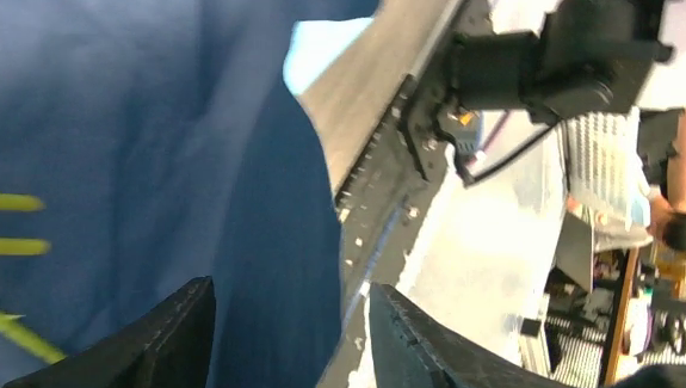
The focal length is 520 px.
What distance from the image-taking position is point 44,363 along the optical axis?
6.72 inches

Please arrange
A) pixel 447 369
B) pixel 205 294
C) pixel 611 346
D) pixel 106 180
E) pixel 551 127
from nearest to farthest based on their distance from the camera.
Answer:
pixel 447 369, pixel 205 294, pixel 106 180, pixel 551 127, pixel 611 346

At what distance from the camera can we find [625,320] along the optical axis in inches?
105.53

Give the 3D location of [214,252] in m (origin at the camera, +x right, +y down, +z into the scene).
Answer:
(-0.061, 0.028, 0.238)

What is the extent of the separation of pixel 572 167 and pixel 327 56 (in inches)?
31.68

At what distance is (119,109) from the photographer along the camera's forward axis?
19.2cm

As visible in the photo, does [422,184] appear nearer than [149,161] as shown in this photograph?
No

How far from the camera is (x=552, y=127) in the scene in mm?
417

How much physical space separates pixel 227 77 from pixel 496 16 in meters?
0.40

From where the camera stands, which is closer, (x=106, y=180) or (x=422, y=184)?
(x=106, y=180)

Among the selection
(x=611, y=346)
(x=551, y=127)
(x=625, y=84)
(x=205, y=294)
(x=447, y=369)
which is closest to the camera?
(x=447, y=369)

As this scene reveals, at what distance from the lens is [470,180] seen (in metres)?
0.45

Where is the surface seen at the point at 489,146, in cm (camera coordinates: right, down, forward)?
(15.6, -5.0, 57.1)

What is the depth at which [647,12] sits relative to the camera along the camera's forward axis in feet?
1.19

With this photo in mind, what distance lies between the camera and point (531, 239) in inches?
31.06

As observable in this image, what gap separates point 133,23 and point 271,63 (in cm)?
8.3

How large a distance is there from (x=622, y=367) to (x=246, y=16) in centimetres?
292.5

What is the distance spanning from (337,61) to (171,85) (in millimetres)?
129

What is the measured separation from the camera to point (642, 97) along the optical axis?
374mm

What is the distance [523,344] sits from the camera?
30.90 inches

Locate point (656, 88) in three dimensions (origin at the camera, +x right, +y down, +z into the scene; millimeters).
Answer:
(209, -70, 366)

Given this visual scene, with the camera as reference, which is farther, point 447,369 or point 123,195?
point 123,195

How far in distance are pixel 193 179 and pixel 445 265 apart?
0.32 m
